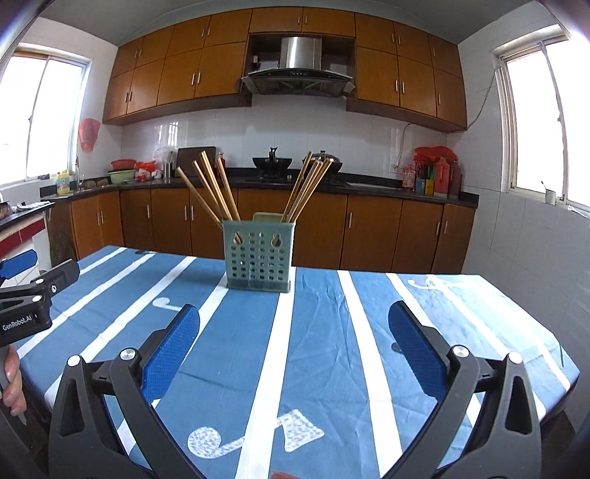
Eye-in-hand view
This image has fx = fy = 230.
Input: Where along the depth axis is the spot at pixel 122,325, counting from the camera?
Output: About 27.8 centimetres
Input: distance from camera to the spot at pixel 345,413?
Output: About 19.4 centimetres
Input: Camera-to-spot at pixel 436,294 range?
Output: About 45.7 centimetres
Input: how about the spot at pixel 438,105, is it farther than 300 centimetres from the camera
Answer yes or no.
Output: No
Input: Where along the depth axis is the spot at pixel 326,49, counting from the camera?
Output: About 160.7 centimetres
Input: How far into the scene is the spot at pixel 252,223, counting from the camera?
Output: About 40.2 centimetres
